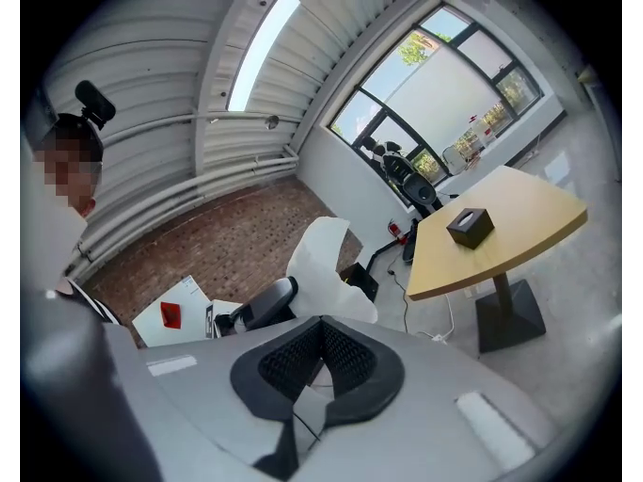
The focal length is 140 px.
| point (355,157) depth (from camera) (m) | 2.2 |
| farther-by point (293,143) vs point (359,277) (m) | 0.6 |
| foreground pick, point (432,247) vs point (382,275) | point (432,247) |
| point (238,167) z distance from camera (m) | 1.6 |
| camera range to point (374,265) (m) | 2.6 |
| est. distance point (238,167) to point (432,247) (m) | 2.2 |
